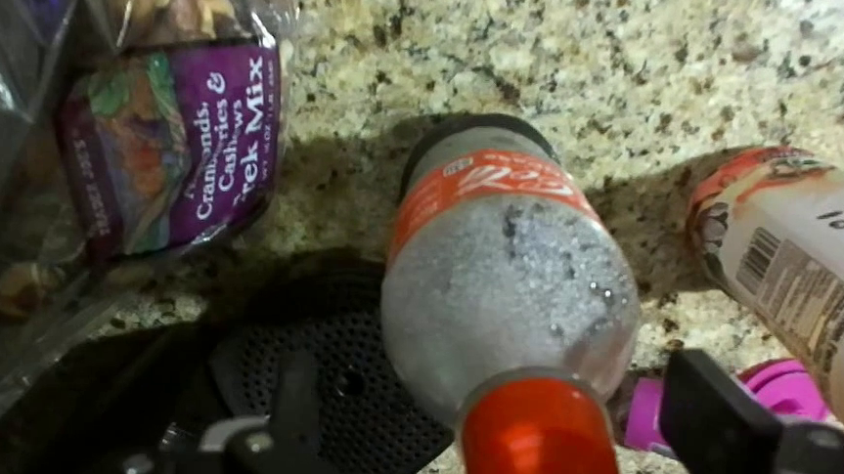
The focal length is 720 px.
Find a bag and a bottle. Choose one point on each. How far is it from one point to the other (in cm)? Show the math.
Bag: pixel (95, 69), depth ≈ 21.1 cm
Bottle: pixel (508, 304), depth ≈ 16.5 cm
Difference across the image ≈ 13.2 cm
Depth difference = 21.1 - 16.5 = 4.6 cm
Straight-line distance = √(difference across the image² + depth difference²) = √(13.2² + 4.6²) = 14.0 cm
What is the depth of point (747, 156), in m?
0.31
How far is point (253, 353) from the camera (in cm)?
35.3
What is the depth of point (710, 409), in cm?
14.1
